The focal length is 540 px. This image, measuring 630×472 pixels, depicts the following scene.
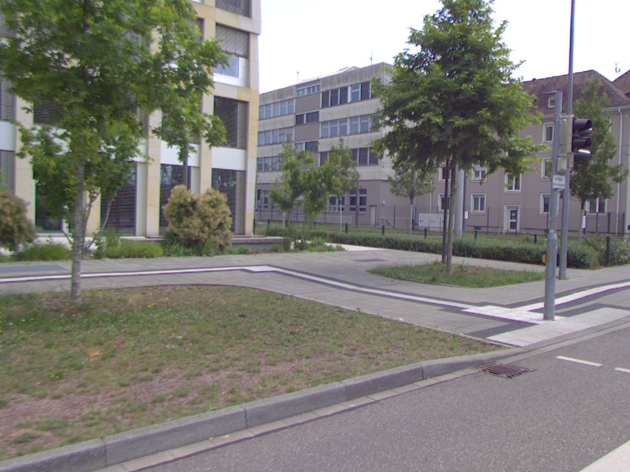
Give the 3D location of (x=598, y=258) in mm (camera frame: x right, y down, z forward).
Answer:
(9062, 693, 16684)

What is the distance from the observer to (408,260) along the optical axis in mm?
16866

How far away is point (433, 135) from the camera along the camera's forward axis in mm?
13282

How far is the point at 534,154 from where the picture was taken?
14.3 meters

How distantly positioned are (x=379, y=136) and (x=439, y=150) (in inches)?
105

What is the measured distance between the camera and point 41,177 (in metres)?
14.0

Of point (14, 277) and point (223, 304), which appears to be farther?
point (14, 277)

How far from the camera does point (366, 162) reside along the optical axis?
6279 centimetres

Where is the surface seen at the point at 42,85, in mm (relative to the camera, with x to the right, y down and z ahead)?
(-3889, -2084, 8033)

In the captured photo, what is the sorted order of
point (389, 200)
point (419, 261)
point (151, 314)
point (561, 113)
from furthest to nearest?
1. point (389, 200)
2. point (561, 113)
3. point (419, 261)
4. point (151, 314)

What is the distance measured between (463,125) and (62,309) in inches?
409

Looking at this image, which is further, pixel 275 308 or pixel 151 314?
pixel 275 308

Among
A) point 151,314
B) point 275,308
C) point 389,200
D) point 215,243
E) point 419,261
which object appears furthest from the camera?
point 389,200

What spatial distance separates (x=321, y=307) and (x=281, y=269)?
517cm

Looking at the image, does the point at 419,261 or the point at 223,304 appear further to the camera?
the point at 419,261

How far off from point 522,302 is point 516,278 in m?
3.40

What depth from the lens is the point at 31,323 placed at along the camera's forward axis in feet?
23.5

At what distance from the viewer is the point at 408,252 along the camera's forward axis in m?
19.7

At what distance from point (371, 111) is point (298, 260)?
4698 mm

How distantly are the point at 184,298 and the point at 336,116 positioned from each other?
197ft

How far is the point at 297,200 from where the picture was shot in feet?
69.6

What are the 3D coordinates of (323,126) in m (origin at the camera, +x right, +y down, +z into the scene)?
(1.19, -13.69, 70.06)

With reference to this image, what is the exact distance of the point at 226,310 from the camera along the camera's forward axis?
8091 mm
